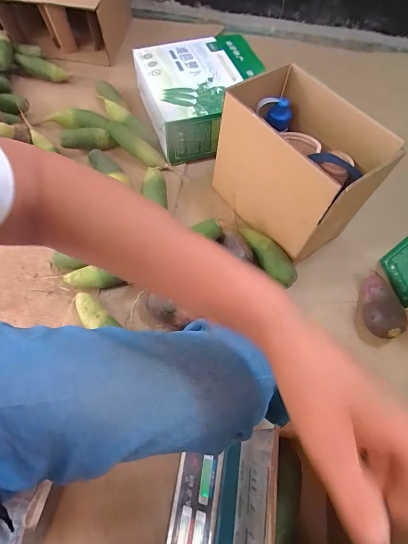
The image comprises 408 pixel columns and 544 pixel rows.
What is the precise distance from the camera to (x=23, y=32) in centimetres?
112.4

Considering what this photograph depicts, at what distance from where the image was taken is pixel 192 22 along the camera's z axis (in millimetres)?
1310

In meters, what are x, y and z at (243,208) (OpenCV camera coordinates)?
(0.106, -0.170, 0.844)

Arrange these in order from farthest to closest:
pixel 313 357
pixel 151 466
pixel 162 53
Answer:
1. pixel 162 53
2. pixel 151 466
3. pixel 313 357

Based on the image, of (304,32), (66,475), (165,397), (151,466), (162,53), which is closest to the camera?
(165,397)

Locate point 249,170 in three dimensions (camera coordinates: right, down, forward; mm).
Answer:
(108, -243, 756)

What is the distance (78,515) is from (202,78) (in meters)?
1.06

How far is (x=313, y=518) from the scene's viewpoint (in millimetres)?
492

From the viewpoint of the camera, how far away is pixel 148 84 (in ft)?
2.92

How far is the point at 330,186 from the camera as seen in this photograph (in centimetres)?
57.3

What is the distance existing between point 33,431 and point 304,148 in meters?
0.73

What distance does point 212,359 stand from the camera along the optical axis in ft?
0.85

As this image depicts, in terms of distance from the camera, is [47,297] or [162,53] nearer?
[47,297]

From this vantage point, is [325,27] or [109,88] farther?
[325,27]

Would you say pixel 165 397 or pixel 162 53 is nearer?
pixel 165 397

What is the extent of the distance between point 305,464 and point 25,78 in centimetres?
137.0

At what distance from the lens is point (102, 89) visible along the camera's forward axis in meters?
1.04

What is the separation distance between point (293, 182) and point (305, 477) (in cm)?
54.5

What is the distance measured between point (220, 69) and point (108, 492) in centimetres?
106.6

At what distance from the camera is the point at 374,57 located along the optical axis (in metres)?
1.26

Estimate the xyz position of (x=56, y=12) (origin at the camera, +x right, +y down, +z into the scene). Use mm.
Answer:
(-476, -837, 1019)

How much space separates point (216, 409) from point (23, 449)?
190mm

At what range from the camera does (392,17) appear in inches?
51.74
